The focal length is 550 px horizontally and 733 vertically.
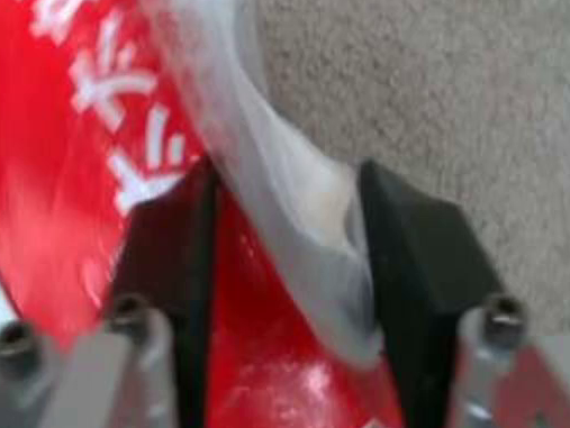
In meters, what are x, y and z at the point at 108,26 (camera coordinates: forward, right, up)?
(0.142, -0.047, 0.037)

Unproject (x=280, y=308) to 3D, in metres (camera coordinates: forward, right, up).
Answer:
(0.150, -0.002, -0.019)

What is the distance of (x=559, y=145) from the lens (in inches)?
8.35

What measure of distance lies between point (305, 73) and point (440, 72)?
5.1cm

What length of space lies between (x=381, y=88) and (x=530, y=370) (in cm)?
12.3

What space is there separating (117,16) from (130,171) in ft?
0.104

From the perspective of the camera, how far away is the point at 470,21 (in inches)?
8.16

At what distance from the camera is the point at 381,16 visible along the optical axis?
197 millimetres

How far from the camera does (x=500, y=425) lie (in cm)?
8.9

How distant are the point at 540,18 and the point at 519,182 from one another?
0.166ft

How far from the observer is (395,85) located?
0.640ft

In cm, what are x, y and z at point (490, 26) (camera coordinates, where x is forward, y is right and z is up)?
(20.9, 7.6, 5.2)

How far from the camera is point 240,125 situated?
139mm

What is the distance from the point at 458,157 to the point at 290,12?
7.1cm

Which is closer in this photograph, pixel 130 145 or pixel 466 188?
pixel 130 145

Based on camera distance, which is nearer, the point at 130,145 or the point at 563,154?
the point at 130,145

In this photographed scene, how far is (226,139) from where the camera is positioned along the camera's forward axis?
0.140m

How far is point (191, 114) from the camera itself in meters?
0.142

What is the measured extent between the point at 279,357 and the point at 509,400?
0.227ft

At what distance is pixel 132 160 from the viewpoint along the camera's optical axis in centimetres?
14.0
